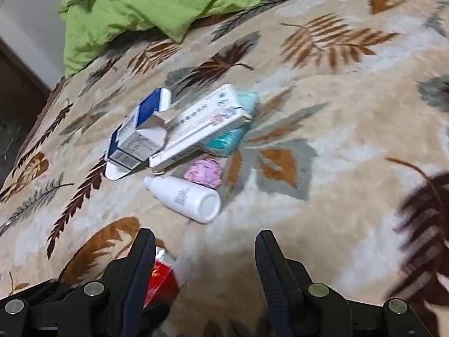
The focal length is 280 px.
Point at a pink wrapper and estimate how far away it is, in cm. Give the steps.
Location: (204, 173)
Edge pixels: (190, 166), (221, 176)
Span in the image = √((221 − 190)² + (176 − 166)²) = 33 px
Physical span ≈ 3.1 cm
Distance = focal length × physical span / span in the image = 280 × 3.1 / 33 = 26.3 cm
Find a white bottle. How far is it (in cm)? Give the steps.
Location: (184, 196)
Edge pixels: (175, 211), (188, 181)
Span in the image = √((188 − 175)² + (211 − 181)²) = 33 px
Physical span ≈ 2.9 cm
Distance = focal length × physical span / span in the image = 280 × 2.9 / 33 = 24.6 cm
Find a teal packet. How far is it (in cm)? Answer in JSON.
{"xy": [235, 131], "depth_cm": 26.6}
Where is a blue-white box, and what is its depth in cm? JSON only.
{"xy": [137, 133], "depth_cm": 26.5}
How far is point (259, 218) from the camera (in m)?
0.214
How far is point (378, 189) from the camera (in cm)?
17.3
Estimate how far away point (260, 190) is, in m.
0.229
